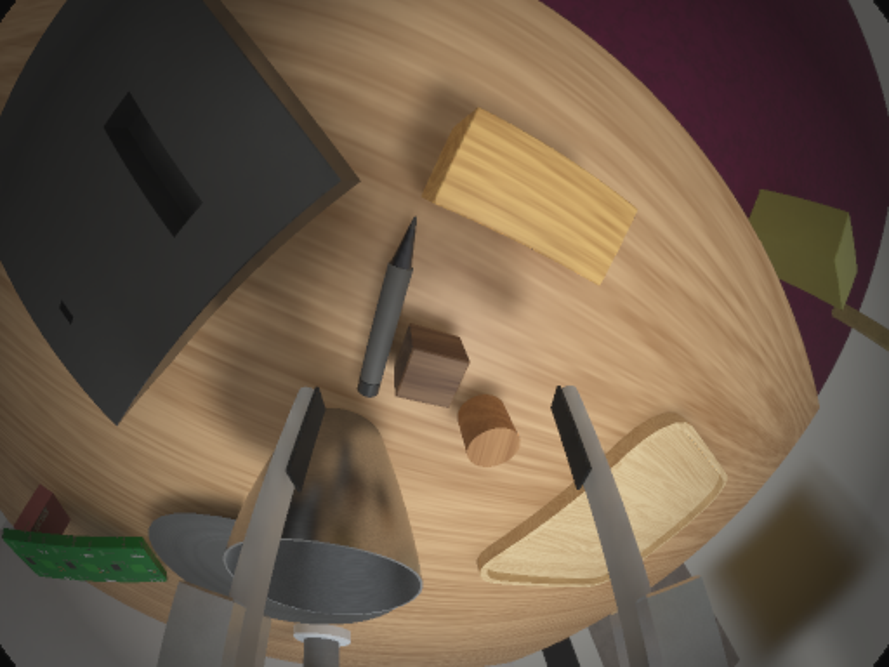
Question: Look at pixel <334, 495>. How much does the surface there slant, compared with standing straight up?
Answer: ~6 degrees.

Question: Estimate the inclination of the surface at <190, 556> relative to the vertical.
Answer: ~75 degrees.

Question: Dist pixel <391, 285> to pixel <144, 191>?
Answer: ~0.102 m.

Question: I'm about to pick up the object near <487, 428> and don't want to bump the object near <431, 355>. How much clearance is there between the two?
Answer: ~0.022 m.

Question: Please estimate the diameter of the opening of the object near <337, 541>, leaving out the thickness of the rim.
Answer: ~0.082 m.

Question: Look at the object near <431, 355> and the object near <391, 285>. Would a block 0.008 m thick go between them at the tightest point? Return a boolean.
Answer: False

